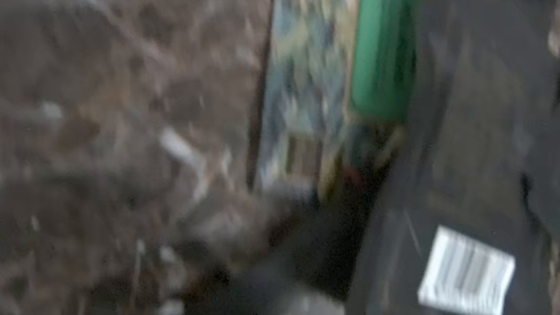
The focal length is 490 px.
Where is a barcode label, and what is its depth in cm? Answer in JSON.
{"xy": [471, 271], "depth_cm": 12.3}
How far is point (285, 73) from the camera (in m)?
0.110
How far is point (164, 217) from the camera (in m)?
0.105
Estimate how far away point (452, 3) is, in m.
0.118
